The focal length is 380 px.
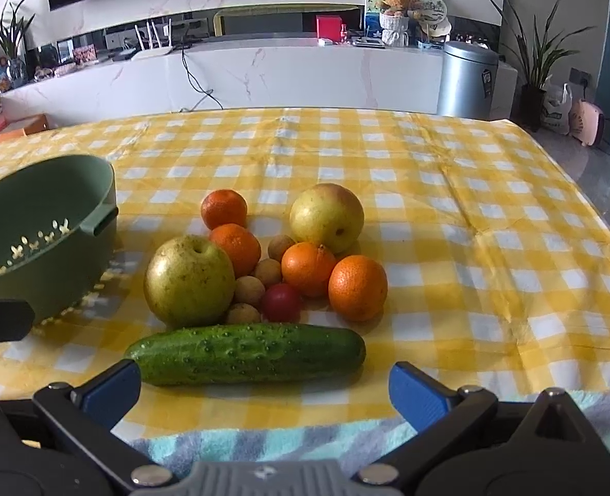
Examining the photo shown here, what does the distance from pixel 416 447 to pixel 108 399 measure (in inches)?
3.23

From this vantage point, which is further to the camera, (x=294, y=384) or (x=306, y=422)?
(x=294, y=384)

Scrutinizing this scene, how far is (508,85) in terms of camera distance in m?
1.58

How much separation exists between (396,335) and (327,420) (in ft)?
0.28

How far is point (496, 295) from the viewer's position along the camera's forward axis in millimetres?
302

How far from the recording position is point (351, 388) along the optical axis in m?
0.24

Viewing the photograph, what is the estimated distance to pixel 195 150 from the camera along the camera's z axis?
510mm

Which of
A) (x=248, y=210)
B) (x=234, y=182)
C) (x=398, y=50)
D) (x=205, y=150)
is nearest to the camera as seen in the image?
(x=248, y=210)

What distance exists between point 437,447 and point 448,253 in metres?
0.30

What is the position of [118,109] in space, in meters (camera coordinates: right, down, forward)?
(-0.936, -0.730, 1.731)

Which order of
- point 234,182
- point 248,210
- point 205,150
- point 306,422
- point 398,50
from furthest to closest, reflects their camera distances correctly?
point 398,50 → point 205,150 → point 234,182 → point 248,210 → point 306,422

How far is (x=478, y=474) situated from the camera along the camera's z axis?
53mm

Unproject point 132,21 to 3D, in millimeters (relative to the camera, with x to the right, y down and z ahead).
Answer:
(-884, -1242, 1666)

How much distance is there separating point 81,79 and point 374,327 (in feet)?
6.61

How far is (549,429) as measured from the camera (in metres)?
0.07

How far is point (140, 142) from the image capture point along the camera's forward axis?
54.3 cm

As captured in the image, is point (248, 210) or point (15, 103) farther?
point (15, 103)

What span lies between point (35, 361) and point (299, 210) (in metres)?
0.25

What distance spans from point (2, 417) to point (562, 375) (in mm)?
319

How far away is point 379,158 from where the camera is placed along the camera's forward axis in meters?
0.49

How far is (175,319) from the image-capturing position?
0.24 m

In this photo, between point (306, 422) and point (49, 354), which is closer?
point (306, 422)

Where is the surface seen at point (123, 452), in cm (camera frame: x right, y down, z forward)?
(-3.3, 3.8, 5.8)
